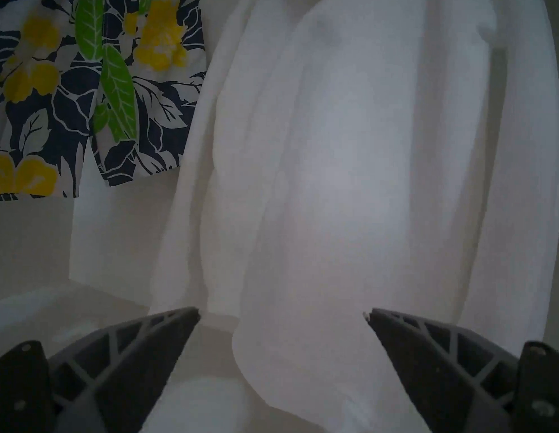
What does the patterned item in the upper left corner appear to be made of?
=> Fabric
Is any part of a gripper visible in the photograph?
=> Yes, it is.
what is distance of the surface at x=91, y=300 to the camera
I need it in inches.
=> 25.5
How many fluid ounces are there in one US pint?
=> 16 US fluid ounces
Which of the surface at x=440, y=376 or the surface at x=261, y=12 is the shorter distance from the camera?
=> surface at x=440, y=376
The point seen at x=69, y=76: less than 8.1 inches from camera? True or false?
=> False.
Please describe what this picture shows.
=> The picture shows two dark gripper fingers in front of draped white material, with a dark floral item featuring yellow and green in the upper left corner.
